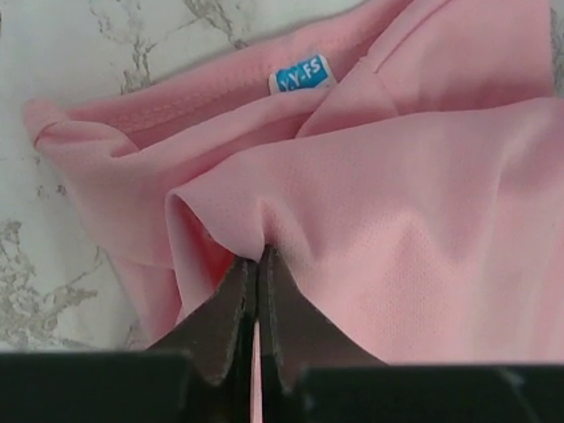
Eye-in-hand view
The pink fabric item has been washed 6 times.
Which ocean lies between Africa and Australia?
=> The Indian Ocean
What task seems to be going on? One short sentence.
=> The gripper seems to be handling a piece of pink fabric, perhaps to fold it.
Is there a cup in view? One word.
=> No
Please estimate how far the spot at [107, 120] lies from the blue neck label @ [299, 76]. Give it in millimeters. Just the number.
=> 69
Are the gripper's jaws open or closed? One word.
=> Closed
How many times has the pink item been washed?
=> 6 times
